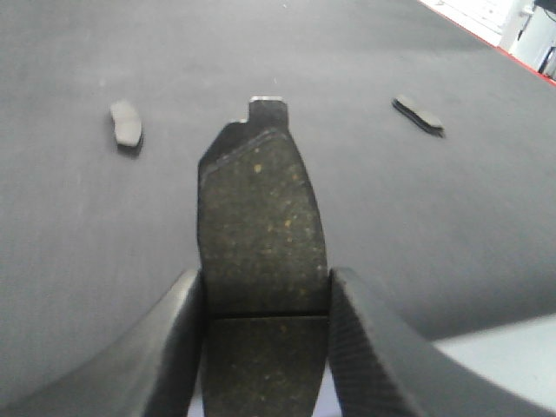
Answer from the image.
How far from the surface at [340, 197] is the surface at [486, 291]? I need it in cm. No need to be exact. 19 cm
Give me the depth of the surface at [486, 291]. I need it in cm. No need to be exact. 46 cm
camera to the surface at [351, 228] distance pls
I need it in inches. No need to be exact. 19 in
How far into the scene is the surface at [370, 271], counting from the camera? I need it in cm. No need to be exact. 45 cm
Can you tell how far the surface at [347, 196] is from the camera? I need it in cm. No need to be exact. 53 cm
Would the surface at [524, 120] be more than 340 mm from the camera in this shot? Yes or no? Yes
